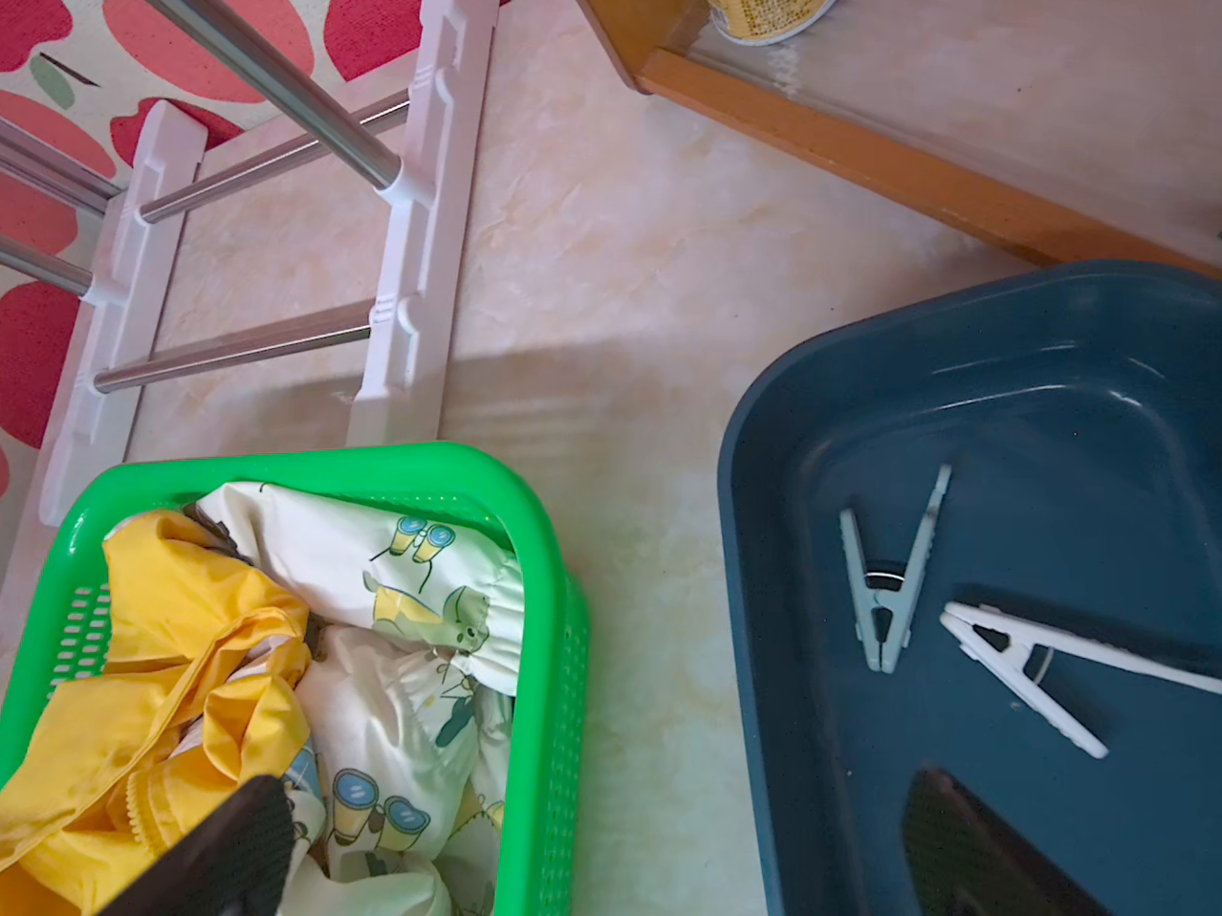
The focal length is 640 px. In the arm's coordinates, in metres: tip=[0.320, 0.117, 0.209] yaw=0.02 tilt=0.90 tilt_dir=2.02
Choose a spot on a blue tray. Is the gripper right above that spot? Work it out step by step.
Blue tray: pixel (1158, 369)
Going straight down, the gripper lands at: (804, 738)
Gap right in the image ≈ 0.129 m
Gap up in the image ≈ 0.115 m
Image right, in the arm's axes = (cos(yaw), sin(yaw)) = (cos(0.02), sin(0.02)) = (1.000, 0.020)
Image up, in the arm's axes = (-sin(yaw), cos(yaw)) = (-0.020, 1.000)
Move = gap right × image right + gap up × image up = 0.129 × (1.000, 0.020) + 0.115 × (-0.020, 1.000) = (0.127, 0.118) m
Goal = tip + move = (0.320, 0.117) + (0.127, 0.118) = (0.447, 0.235) m
Length of the move = √(0.127² + 0.118²) = 0.173 m
Lined up (within 0.02 m)? 0.173 ≥ 0.02, so no
